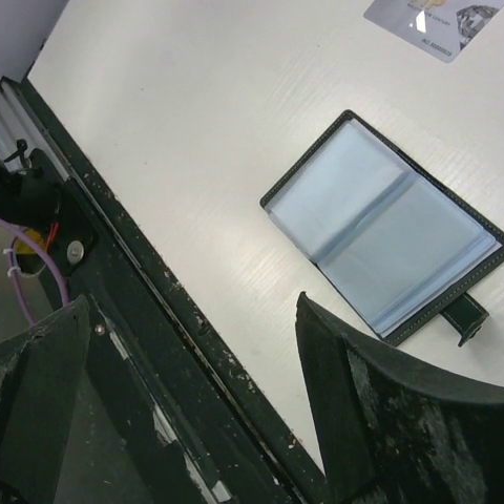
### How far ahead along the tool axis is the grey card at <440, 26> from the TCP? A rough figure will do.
23 cm

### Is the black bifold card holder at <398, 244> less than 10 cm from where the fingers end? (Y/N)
N

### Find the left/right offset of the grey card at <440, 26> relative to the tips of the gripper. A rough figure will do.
Right 18 cm

